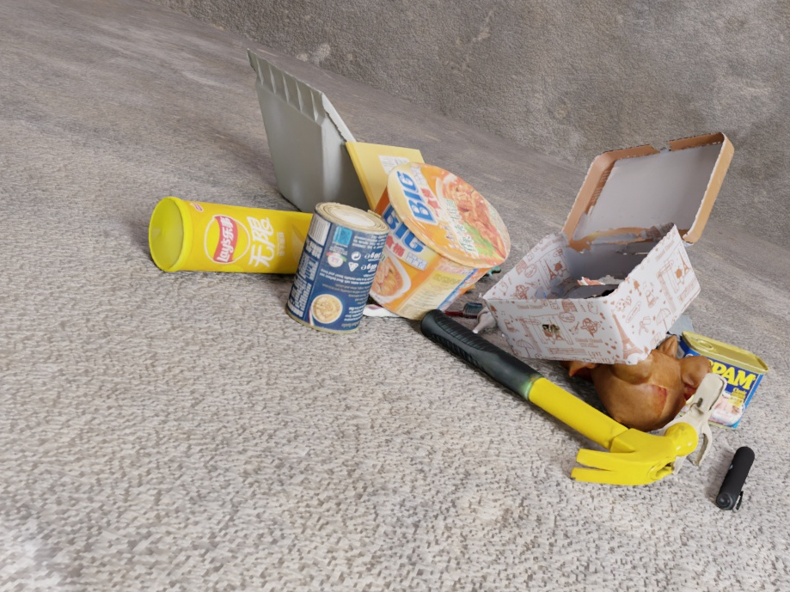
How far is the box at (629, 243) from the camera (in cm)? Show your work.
Opposite edges: (720, 132), (534, 359)
True size across the line of sight ≈ 30.1 cm
Size in the image = √((720 - 534)² + (359 - 132)²) = 293 px
Focal length ≈ 790 px
Distance from the camera = focal length · true size / size in the image = 790 · 30.1 / 293 = 81.2 cm
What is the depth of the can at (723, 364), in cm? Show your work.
Opposite edges: (679, 341), (767, 371)
True size across the line of sight ≈ 10.7 cm
Size in the image = √((767 - 679)² + (371 - 341)²) = 93 px
Distance from the camera = focal length · true size / size in the image = 790 · 10.7 / 93 = 90.9 cm
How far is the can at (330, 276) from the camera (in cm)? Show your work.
Opposite edges: (355, 207), (319, 330)
True size across the line of sight ≈ 12.6 cm
Size in the image = √((355 - 319)² + (330 - 207)²) = 128 px
Distance from the camera = focal length · true size / size in the image = 790 · 12.6 / 128 = 77.8 cm
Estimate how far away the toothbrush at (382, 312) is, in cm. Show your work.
Opposite edges: (364, 310), (482, 310)
True size across the line of sight ≈ 13.3 cm
Size in the image = 482 - 364 = 118 px
Distance from the camera = focal length · true size / size in the image = 790 · 13.3 / 118 = 89.0 cm
